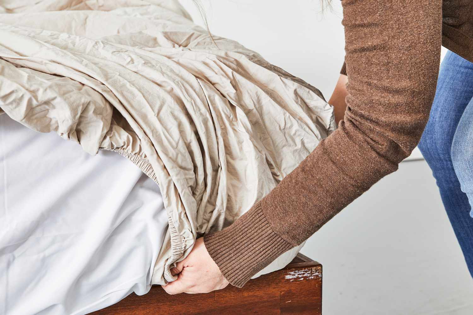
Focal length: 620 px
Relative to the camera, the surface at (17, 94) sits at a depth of 72.4 cm.
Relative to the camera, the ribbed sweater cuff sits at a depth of 81.8 cm.
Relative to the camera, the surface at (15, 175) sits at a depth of 76.8 cm.
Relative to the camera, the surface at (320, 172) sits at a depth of 74.8 cm.
